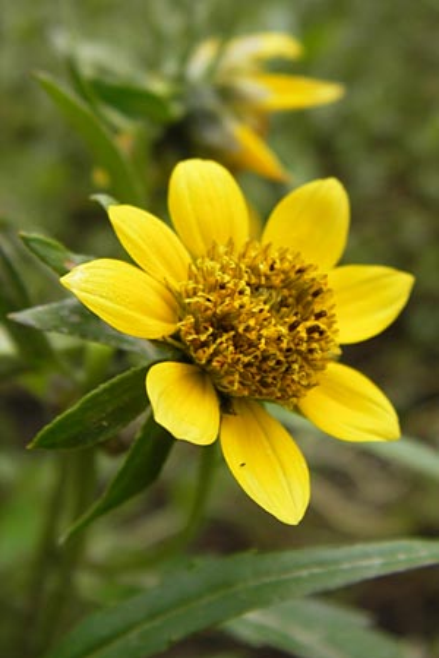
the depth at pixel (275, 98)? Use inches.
9in
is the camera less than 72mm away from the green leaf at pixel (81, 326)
no
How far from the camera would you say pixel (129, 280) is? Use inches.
7in
